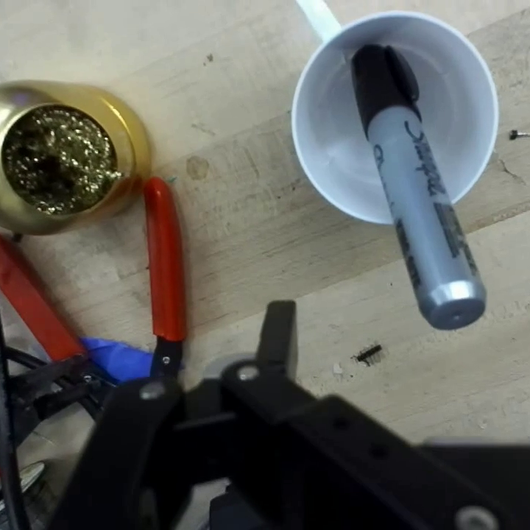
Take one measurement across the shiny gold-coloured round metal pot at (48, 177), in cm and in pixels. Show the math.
Physical size ≈ 6.4 cm
Opposite edges: (48, 82), (48, 233)
Size in the image = 233 − 82 = 151 px
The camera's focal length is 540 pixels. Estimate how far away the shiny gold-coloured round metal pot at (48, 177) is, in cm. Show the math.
Depth = focal length × physical size / size in the image = 540 × 6.4 / 151 = 22.9 cm
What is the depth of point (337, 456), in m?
0.084
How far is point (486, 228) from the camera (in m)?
0.285
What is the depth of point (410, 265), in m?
0.170
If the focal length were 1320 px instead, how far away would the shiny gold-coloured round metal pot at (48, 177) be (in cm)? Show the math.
Depth = focal length × physical size / size in the image = 1320 × 6.4 / 151 = 55.9 cm
